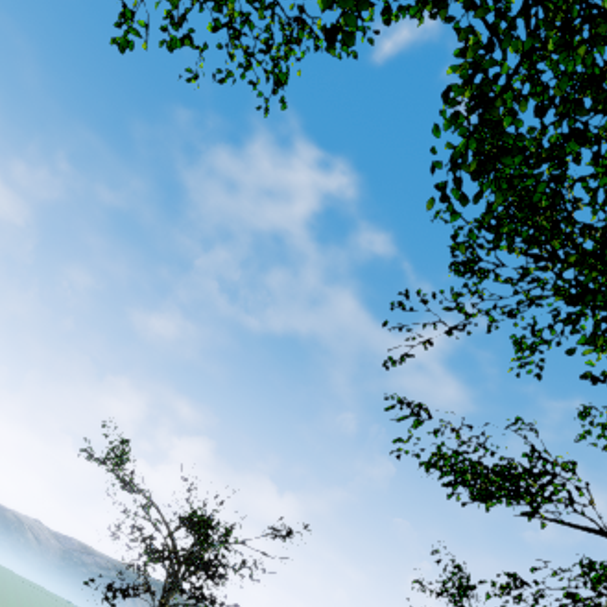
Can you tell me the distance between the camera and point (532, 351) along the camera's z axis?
11535 millimetres

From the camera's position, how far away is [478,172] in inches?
369

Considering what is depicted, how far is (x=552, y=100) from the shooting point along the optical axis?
379 inches

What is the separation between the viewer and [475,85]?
8.22 metres

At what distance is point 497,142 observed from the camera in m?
8.76

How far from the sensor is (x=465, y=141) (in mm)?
8277
